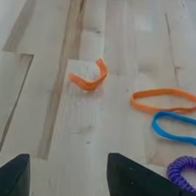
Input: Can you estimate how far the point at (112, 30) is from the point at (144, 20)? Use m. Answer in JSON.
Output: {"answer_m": 0.065}
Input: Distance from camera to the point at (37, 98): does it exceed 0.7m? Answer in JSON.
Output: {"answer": false}
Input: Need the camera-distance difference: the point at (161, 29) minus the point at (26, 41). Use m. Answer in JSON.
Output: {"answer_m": 0.074}
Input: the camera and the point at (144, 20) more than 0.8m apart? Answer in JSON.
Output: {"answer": false}
